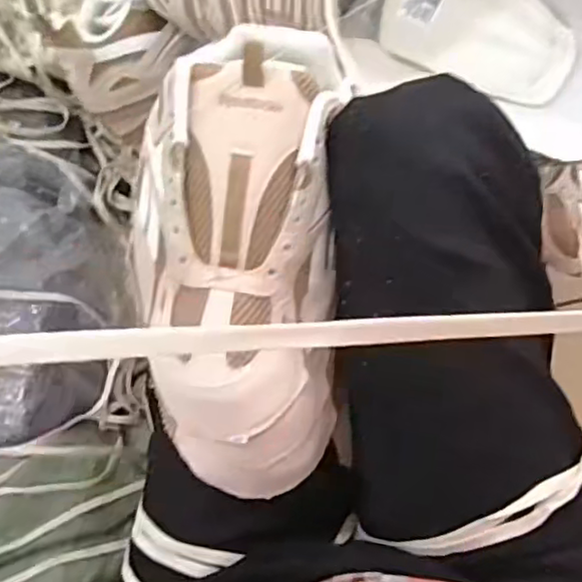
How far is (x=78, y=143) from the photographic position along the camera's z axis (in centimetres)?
85.8

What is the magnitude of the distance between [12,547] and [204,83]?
1.752 ft

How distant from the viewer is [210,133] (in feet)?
1.141

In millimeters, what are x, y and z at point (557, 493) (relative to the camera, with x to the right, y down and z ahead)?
(150, 115, 352)

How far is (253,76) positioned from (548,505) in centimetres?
28.4

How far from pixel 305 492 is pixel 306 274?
0.513ft

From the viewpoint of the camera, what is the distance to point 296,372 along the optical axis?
35.8 centimetres

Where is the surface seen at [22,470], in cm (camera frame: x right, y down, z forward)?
(-27.9, 19.0, 66.4)

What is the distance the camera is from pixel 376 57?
448 mm

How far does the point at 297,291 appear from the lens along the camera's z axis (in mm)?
371

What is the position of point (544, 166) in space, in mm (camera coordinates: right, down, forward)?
(171, -82, 432)

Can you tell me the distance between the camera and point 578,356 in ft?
2.444

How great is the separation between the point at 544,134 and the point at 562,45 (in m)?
0.059

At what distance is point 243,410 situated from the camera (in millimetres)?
336

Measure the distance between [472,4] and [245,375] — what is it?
0.308 m

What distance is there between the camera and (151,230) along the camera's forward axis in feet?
1.248

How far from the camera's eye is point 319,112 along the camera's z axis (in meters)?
0.360
